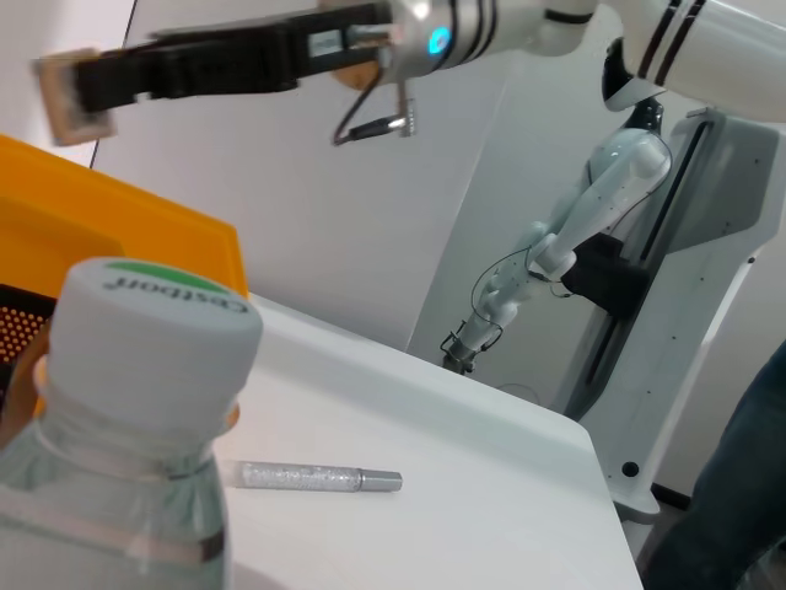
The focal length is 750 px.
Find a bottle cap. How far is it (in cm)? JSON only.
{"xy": [154, 343], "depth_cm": 10.9}
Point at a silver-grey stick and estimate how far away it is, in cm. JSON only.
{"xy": [238, 473], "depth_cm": 42.0}
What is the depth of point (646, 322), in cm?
193.2
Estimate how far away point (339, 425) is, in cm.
55.1
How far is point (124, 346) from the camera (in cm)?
10.9
